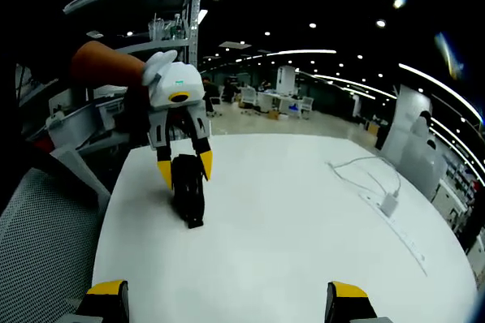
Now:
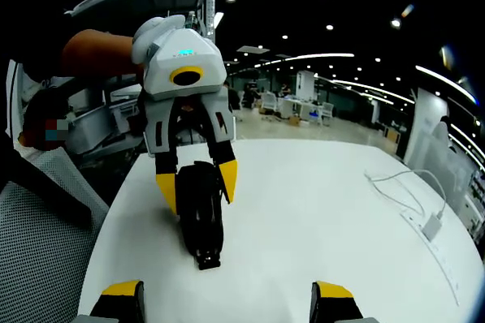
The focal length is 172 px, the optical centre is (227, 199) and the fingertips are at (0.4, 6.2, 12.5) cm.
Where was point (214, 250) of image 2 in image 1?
[198, 214]
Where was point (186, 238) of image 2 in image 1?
[177, 207]
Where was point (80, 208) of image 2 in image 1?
[90, 192]
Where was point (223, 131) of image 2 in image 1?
[202, 130]
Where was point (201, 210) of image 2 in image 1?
[189, 184]
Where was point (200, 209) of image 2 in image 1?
[188, 183]
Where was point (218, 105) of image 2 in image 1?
[198, 113]
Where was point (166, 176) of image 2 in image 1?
[164, 162]
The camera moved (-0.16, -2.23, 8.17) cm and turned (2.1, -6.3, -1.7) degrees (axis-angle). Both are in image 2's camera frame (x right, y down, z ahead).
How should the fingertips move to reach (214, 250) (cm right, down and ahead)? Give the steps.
Match in image 1: (198, 214)
Lens distortion: small
Without the rotation = (198, 214) rotated by (-2.1, 6.3, 1.7) degrees = (217, 220)
Shift in y = 220 − 250 = -30 px
Pixels from centre = 220 − 199 = 21 px
Depth = (focal length × move down − pixels from centre × move ahead) / shift = (172 × (-2.23) − 21 × 8.17) / (-30) = (-383.56 − 171.57) / (-30) = -555.13 / (-30) = 18.5 cm
Right of the camera = (x − centre x) × depth / focal length = (214 − 227) × 18.5 / 172 = -1.4 cm
Down from the camera = (y − centre y) × depth / focal length = (250 − 199) × 18.5 / 172 = 5.5 cm
Offset = (right, down, depth) − fingertips = (-1.4, 5.5, 18.5) − (0.4, 6.2, 12.5) = (-1.8, -0.7, 6.0) cm
Would closing now pinch that exact spot? no
